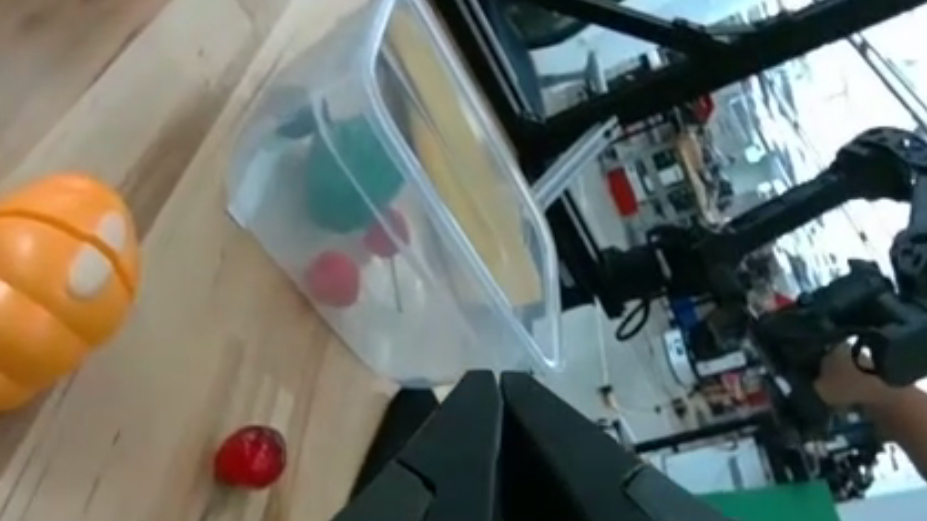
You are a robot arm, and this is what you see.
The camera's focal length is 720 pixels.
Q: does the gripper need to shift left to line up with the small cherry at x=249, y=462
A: Yes.
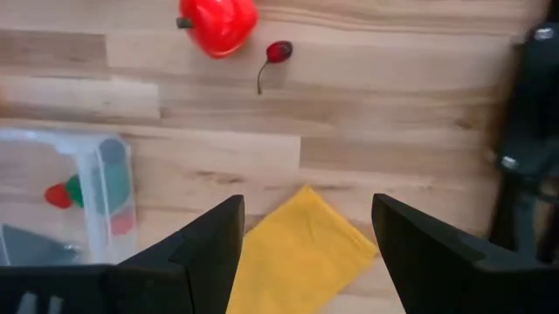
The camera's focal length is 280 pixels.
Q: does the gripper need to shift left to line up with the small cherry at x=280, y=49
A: Yes.
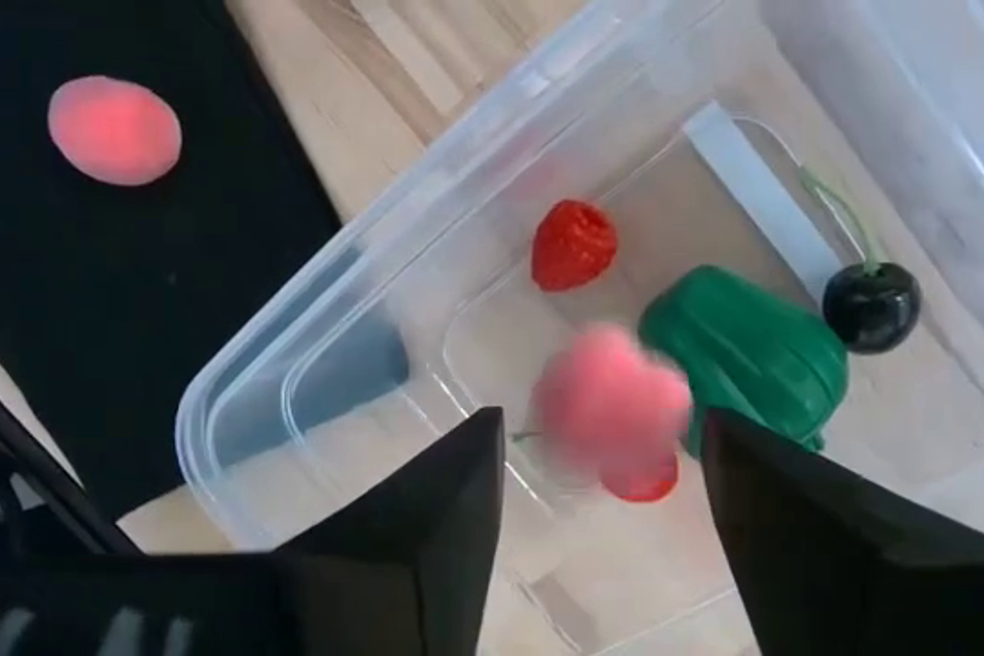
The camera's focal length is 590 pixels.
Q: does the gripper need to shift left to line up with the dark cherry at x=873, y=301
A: No.
